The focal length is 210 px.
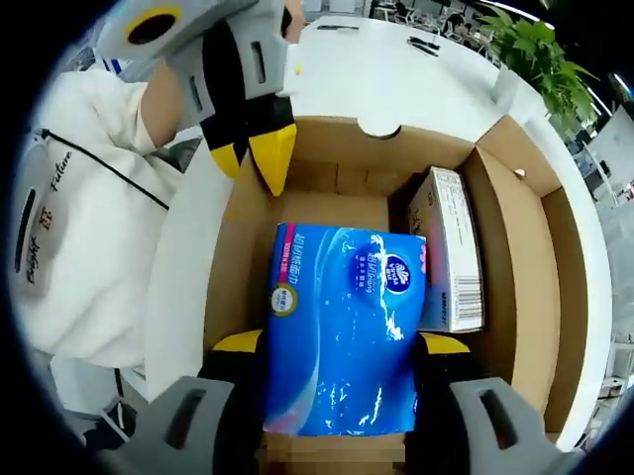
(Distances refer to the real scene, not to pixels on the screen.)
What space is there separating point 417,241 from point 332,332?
0.228 feet

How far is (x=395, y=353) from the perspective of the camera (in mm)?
96

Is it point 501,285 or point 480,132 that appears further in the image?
point 480,132

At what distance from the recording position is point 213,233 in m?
0.189

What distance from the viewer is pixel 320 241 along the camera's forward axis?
110mm

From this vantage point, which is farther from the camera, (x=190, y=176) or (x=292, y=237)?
(x=190, y=176)

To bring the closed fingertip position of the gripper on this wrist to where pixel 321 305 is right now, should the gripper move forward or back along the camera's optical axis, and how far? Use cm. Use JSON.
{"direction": "back", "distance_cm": 2.6}

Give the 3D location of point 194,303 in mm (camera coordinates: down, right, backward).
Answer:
(59, -132, -160)

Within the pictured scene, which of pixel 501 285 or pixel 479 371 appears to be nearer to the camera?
pixel 479 371

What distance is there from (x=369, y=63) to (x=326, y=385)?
60.7 centimetres

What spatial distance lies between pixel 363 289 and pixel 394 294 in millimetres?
18

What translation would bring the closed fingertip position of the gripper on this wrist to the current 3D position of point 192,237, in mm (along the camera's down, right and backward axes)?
(-59, -161, -58)

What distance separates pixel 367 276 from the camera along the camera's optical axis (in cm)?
10.6

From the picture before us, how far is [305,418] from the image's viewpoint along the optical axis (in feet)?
0.260

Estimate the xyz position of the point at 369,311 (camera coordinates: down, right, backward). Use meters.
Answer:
(0.036, 0.019, -0.103)

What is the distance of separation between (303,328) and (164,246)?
197mm

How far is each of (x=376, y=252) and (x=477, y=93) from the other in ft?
2.231

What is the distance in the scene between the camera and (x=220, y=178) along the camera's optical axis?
21.6 centimetres

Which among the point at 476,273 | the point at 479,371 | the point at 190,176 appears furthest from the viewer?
the point at 190,176

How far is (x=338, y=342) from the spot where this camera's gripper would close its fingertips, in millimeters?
32

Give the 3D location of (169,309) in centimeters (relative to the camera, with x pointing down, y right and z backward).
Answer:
(6.9, -16.5, -15.5)

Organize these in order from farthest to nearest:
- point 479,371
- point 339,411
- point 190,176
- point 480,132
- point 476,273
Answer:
point 480,132, point 190,176, point 476,273, point 339,411, point 479,371

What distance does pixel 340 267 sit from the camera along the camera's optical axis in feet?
0.349

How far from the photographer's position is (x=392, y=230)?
18.9 cm

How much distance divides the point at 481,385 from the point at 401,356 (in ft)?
0.172

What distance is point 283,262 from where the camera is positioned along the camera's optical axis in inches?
4.21

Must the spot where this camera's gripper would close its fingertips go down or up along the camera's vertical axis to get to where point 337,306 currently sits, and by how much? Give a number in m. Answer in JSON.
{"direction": "up", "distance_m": 0.022}
